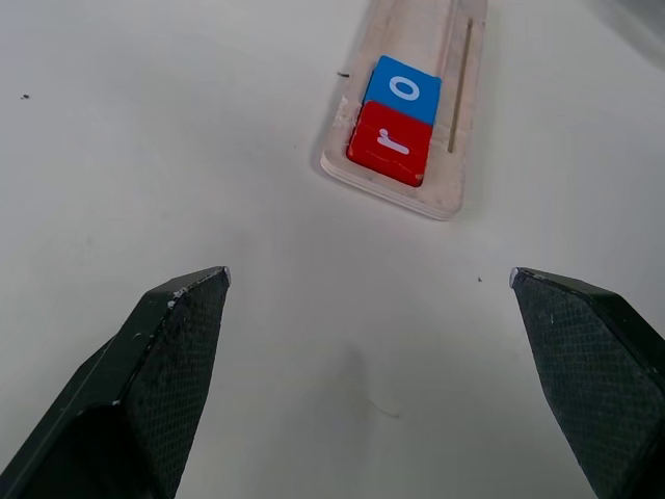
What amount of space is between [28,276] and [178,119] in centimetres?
7.2

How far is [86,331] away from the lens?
114mm

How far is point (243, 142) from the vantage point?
6.06 inches

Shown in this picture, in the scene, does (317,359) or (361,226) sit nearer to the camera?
(317,359)

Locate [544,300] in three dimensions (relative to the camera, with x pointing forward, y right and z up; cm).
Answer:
(8.7, 4.5, -1.0)

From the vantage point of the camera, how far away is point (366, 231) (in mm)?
154

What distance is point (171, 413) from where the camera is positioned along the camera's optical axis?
2.69 inches

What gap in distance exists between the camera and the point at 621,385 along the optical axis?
6.4 cm

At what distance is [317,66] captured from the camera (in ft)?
0.588

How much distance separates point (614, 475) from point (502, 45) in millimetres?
221

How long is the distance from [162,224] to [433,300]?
0.318 feet

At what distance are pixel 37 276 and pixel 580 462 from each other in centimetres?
14.2

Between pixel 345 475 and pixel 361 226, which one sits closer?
pixel 345 475

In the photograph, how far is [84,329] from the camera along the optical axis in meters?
0.114

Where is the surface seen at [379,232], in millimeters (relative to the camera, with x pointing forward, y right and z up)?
(155, 18, 7)

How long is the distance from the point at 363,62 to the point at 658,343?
0.541 feet

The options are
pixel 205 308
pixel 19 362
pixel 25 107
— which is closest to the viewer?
pixel 205 308

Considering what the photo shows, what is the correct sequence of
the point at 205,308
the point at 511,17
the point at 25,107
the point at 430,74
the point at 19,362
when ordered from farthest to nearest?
the point at 511,17
the point at 430,74
the point at 25,107
the point at 19,362
the point at 205,308

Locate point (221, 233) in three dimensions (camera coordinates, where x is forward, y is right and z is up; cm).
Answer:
(13.7, -3.7, 0.6)

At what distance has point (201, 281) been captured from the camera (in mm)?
84

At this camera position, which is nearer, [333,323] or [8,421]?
[8,421]

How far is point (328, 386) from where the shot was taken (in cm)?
12.6

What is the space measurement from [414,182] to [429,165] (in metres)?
0.015
